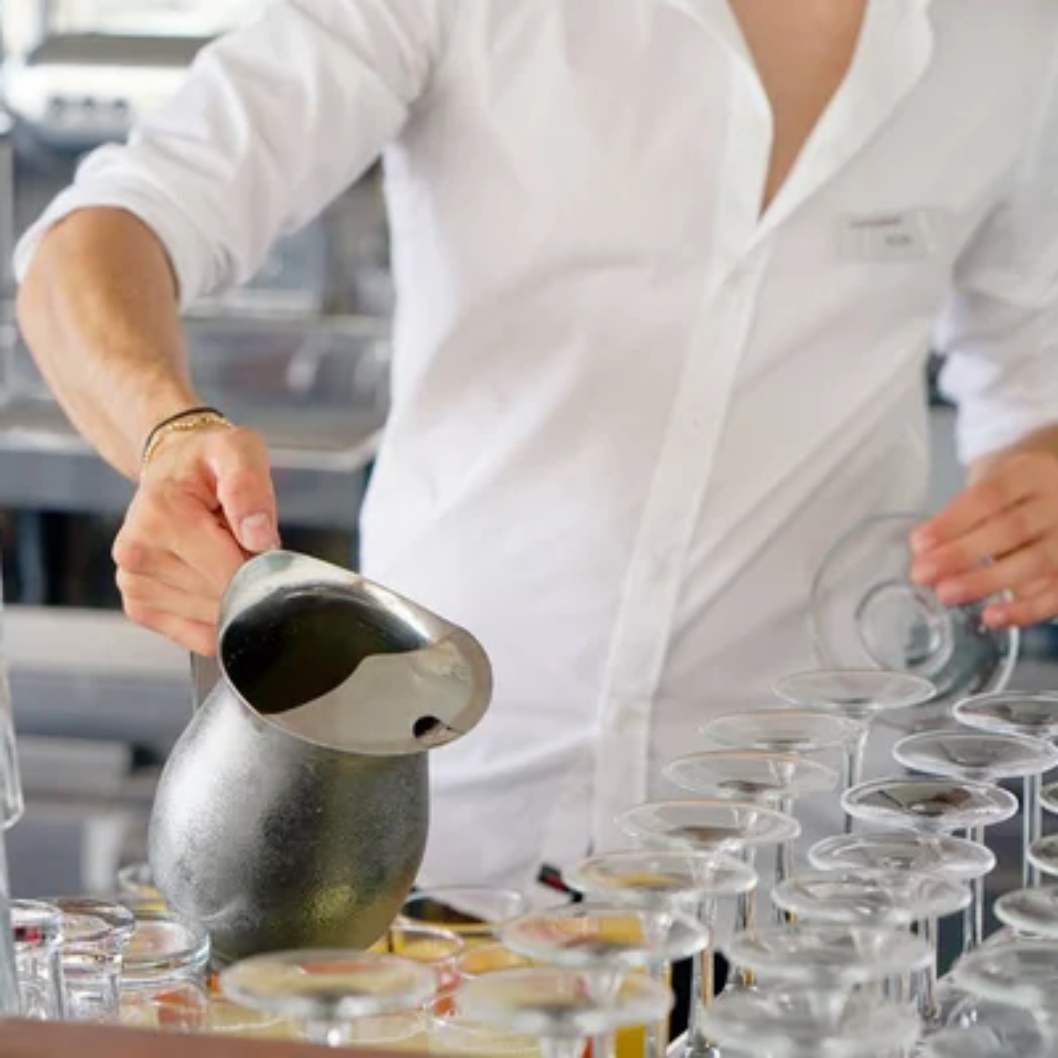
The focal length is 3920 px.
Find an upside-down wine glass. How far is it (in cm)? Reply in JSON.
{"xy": [1035, 726], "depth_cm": 199.5}
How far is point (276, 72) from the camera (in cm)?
246.0
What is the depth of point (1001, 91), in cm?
264.1
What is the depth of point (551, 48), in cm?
250.6
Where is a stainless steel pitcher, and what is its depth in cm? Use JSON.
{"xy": [310, 757], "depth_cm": 182.7}
